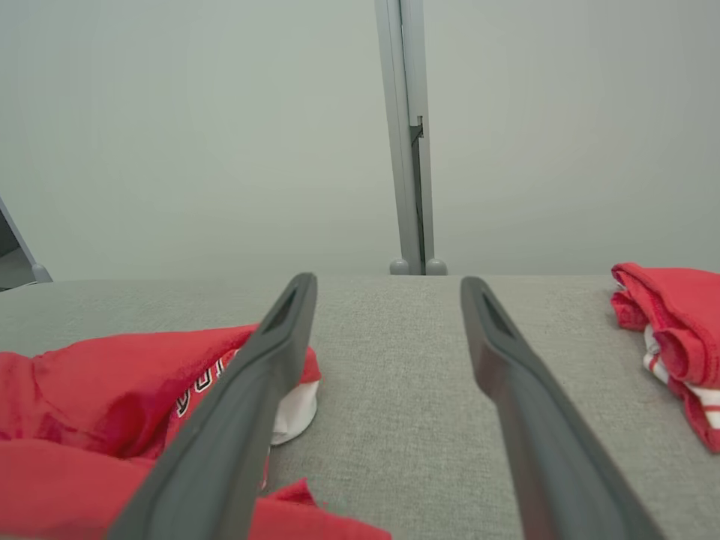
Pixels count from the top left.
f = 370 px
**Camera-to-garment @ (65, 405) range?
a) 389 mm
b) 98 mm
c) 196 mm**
c) 196 mm

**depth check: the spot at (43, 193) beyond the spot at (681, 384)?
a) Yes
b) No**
a) Yes

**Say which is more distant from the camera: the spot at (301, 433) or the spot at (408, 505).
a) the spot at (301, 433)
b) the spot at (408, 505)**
a) the spot at (301, 433)

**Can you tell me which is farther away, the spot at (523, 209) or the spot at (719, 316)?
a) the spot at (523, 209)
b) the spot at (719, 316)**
a) the spot at (523, 209)

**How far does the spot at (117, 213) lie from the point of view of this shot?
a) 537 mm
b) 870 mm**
b) 870 mm

